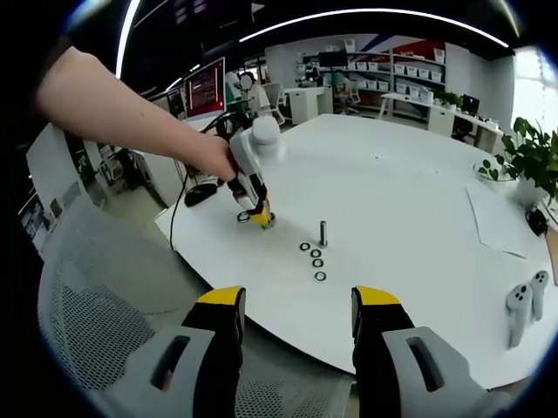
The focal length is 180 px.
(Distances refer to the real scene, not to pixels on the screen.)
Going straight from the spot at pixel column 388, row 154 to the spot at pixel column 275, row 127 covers 51.2 centimetres.
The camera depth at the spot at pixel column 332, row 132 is 79.7 centimetres.
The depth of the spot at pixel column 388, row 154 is 57.4 centimetres.
